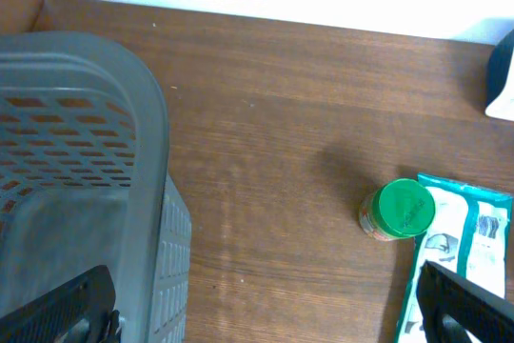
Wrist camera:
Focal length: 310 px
[request] Do we move right or left to line up with the grey basket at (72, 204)?
[reply] left
[request] Must the end effector translate rightward to align with the jar?
[reply] yes
[request] Along the approach vector, what's the offset from the TCP to the grey basket (metres)?
[reply] 0.28
